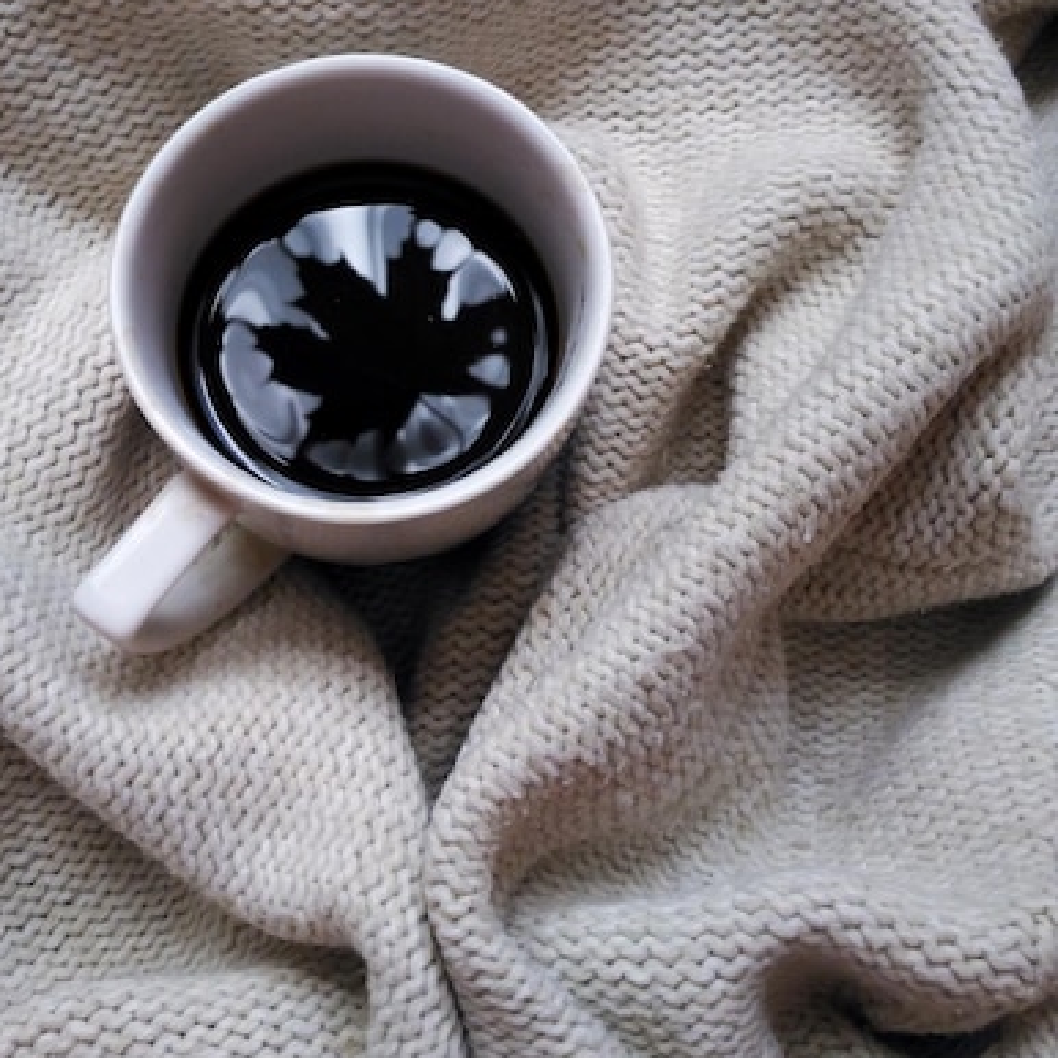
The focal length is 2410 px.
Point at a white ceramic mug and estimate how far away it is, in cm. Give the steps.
Pixel: (157, 272)
Endpoints: (141, 650), (470, 75)
Apparent size = √((470 − 141)² + (650 − 75)²) = 662 px
Real size ≈ 11.4 cm
Distance = focal length × real size ÷ apparent size = 2410 × 11.4 ÷ 662 = 41.5 cm
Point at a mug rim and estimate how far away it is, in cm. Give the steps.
Pixel: (396, 502)
Endpoints: (111, 322), (609, 305)
Apparent size = √((609 − 111)² + (322 − 305)²) = 498 px
Real size ≈ 8.1 cm
Distance = focal length × real size ÷ apparent size = 2410 × 8.1 ÷ 498 = 39.2 cm
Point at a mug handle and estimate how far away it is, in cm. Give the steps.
Pixel: (174, 571)
Endpoints: (91, 626), (242, 527)
Apparent size = √((242 − 91)² + (626 − 527)²) = 181 px
Real size ≈ 2.9 cm
Distance = focal length × real size ÷ apparent size = 2410 × 2.9 ÷ 181 = 38.6 cm
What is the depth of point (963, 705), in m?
0.45
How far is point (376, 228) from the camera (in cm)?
44.5
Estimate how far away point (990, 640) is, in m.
0.46
